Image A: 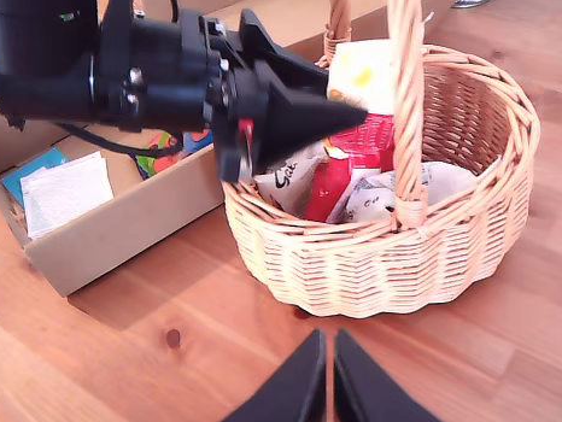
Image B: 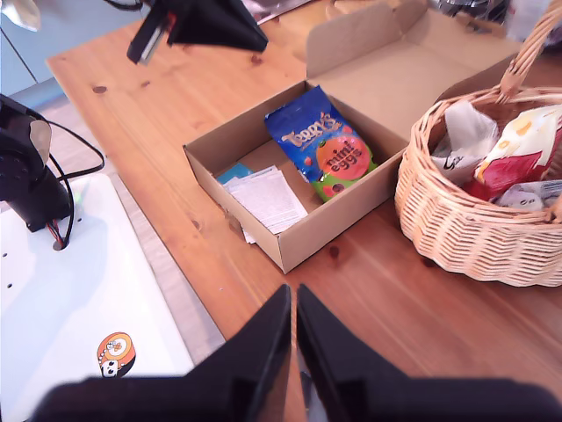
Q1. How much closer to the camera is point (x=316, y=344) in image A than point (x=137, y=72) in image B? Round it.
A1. 63 centimeters

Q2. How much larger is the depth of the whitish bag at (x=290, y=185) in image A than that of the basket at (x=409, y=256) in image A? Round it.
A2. 5 centimeters

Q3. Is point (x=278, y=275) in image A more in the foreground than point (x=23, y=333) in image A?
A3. yep

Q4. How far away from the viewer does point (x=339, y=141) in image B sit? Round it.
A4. 50 centimeters

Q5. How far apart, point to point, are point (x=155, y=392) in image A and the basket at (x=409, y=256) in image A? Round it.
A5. 21 centimeters

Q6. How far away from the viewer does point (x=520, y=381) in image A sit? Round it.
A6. 36 centimeters

